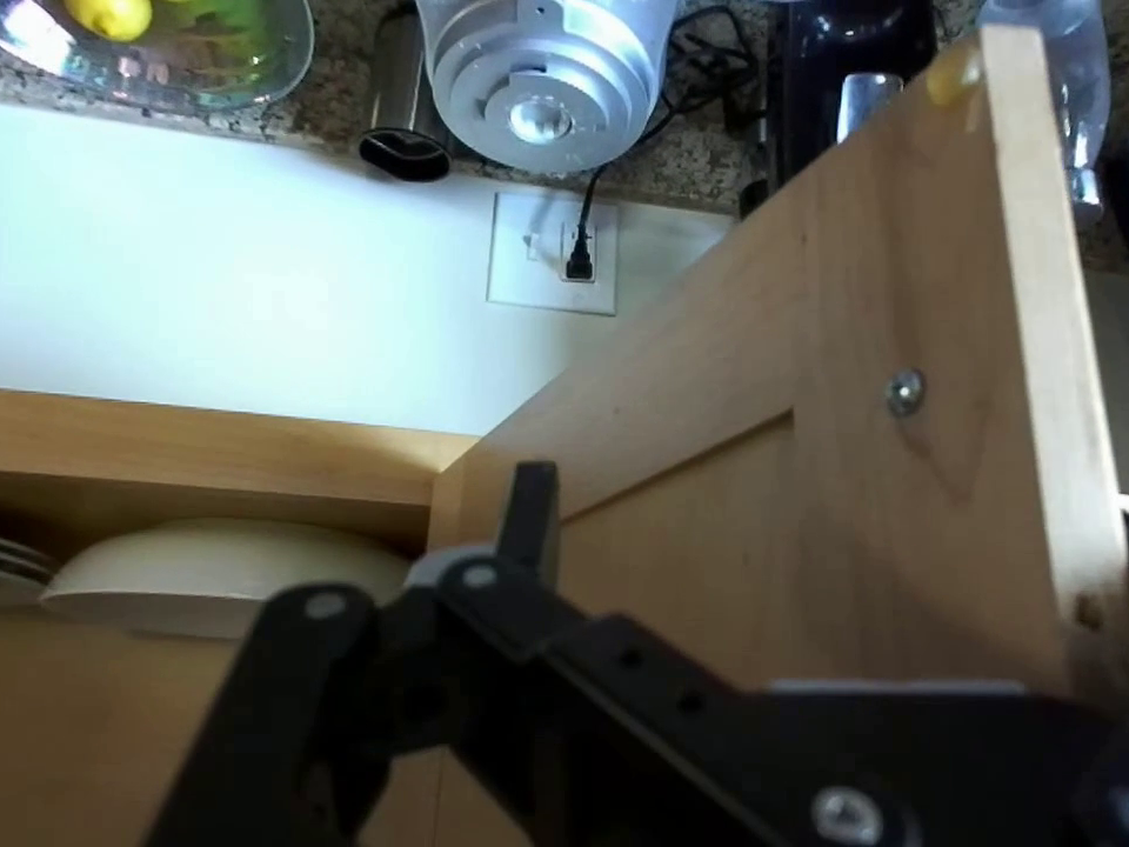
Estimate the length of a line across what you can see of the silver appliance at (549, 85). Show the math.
Physical span ~ 17.9 cm
Edges: (432, 85), (660, 85)
Span in pixels = 660 - 432 = 228 px
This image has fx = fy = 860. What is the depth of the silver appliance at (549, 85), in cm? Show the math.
Depth = focal length * physical span / span in pixels = 860 * 17.9 / 228 = 67.5 cm
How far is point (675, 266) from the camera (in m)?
0.892
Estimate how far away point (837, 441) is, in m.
0.163
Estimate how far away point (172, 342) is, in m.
0.761
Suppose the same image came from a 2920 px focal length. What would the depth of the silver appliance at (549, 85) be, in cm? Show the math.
Depth = focal length * physical span / span in pixels = 2920 * 17.9 / 228 = 229.2 cm
